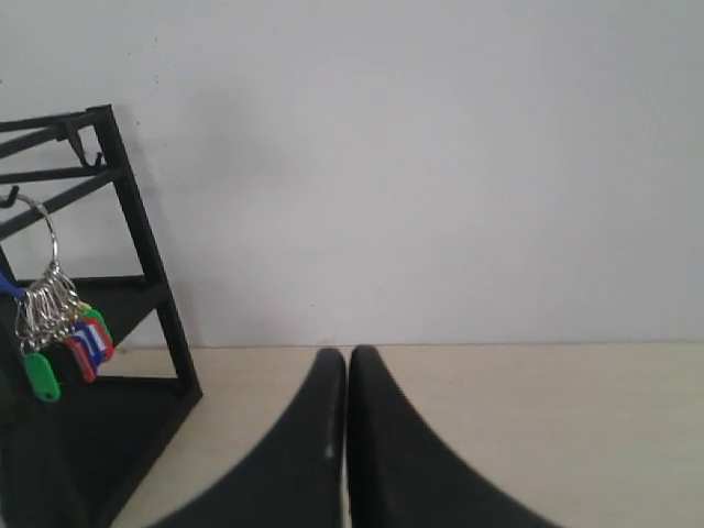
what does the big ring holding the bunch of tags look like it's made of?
It looks like shiny metal.
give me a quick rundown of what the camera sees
A black rack stands on the left of a pale wood-look surface, with a ring of small clips and coloured tags hanging from one of its hooks. Two dark gripper fingers come up from the bottom centre. The rest of the surface is clear, with a plain wall behind it.
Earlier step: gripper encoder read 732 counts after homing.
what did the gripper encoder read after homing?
732 counts
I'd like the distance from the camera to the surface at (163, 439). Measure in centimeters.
About 65 cm from the camera.
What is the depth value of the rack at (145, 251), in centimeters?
The rack at (145, 251) sits about 63 cm away.
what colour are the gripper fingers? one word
Black
